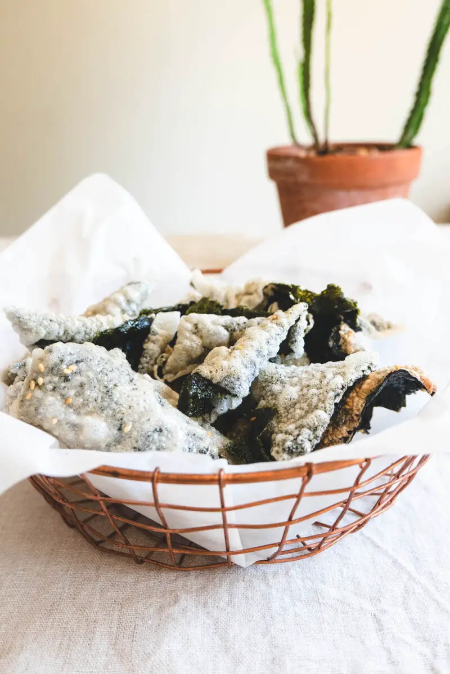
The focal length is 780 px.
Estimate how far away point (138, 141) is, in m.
1.069
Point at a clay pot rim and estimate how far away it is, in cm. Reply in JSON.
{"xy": [343, 156], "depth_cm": 72.3}
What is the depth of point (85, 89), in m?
1.025
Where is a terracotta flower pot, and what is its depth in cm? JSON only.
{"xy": [340, 177], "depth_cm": 73.2}
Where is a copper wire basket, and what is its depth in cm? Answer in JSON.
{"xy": [280, 536], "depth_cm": 39.8}
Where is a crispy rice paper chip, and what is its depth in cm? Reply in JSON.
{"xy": [103, 403], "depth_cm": 38.6}
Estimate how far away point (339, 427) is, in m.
0.404
